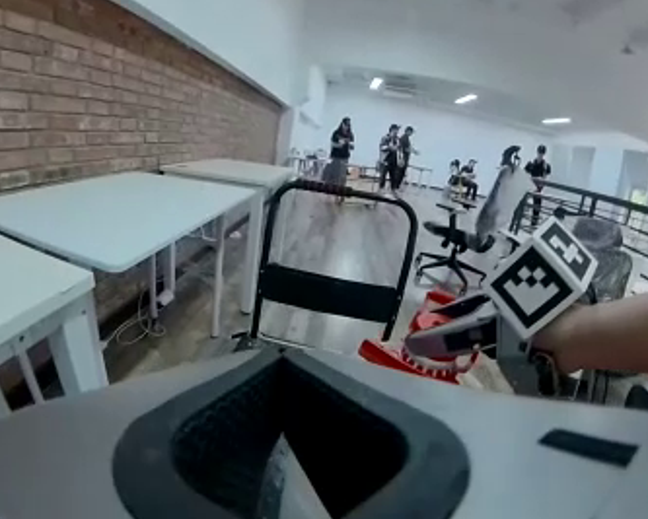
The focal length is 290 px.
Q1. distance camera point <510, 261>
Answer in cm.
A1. 24.5 cm

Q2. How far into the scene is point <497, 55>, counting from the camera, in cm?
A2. 313.9 cm

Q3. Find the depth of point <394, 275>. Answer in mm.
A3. 2491 mm

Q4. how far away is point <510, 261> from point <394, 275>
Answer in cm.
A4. 228.9 cm

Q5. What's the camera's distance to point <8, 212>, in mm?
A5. 443 mm

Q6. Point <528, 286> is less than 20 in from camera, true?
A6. yes

